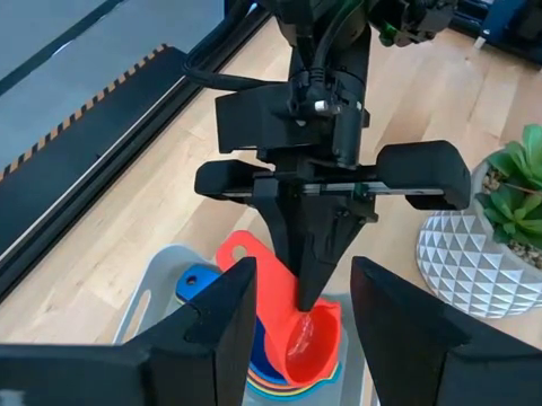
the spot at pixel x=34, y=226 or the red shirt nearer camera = Red shirt not found
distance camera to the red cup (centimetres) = 24
